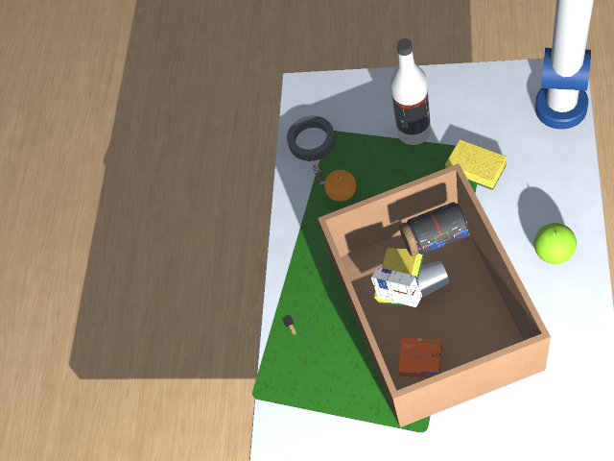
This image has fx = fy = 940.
Quick check: how far is the box at (419, 357) from the surface at (507, 310) in meters? Reply in plain English.

Straight-line distance, the box at (419, 357) to the surface at (507, 310): 0.20 m.

Find the depth of the jar at (434, 229). Measure in meters. Use a full sentence.

The camera is separated from the jar at (434, 229) by 1.79 m.

Give me the range from the camera to the bottle at (410, 97). Measure in meters. Use a full sentence.

The range from the camera to the bottle at (410, 97) is 1.95 m.

Next, the distance between the surface at (344, 230) and the jar at (434, 229). Measure in meters. Use a full sentence.

distance from the surface at (344, 230) to the jar at (434, 229) is roughly 0.20 m

